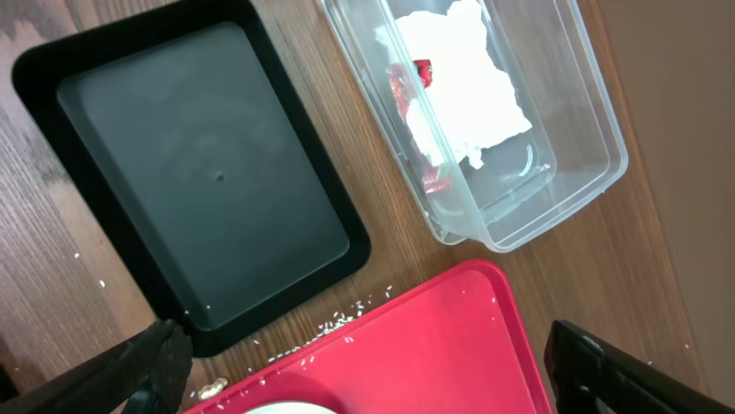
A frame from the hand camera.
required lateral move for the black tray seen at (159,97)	left
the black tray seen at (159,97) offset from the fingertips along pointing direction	0.27 m
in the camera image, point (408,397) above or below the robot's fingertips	below
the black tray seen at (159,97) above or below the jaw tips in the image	above
